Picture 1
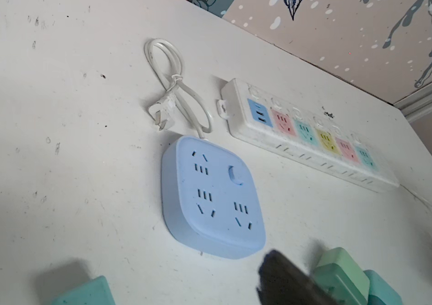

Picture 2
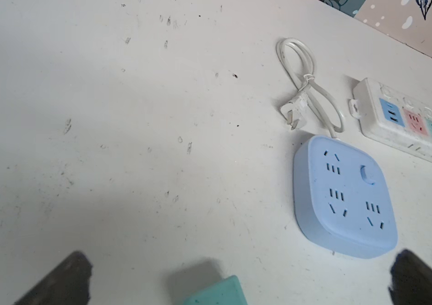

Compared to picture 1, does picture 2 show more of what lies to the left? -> yes
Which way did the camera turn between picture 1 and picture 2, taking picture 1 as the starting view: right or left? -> left
